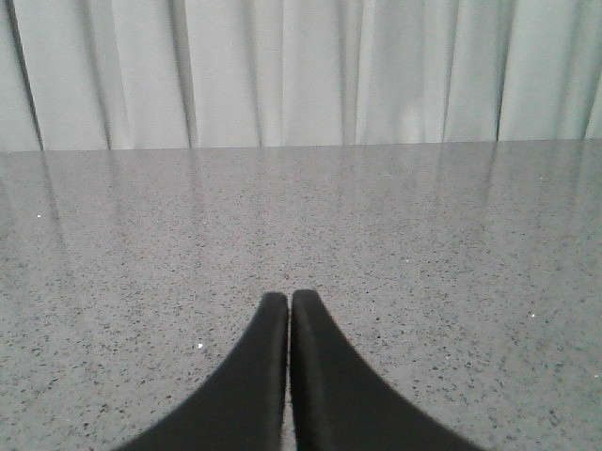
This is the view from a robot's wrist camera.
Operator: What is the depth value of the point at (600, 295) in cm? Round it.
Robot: 34 centimeters
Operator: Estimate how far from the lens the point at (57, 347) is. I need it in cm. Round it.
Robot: 30 centimeters
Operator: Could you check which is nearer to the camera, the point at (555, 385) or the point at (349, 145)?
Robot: The point at (555, 385)
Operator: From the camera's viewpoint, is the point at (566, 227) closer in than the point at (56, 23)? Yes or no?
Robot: Yes
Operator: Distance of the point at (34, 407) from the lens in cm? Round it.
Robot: 25 centimeters
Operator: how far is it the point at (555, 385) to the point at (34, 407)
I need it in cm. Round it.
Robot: 28 centimeters
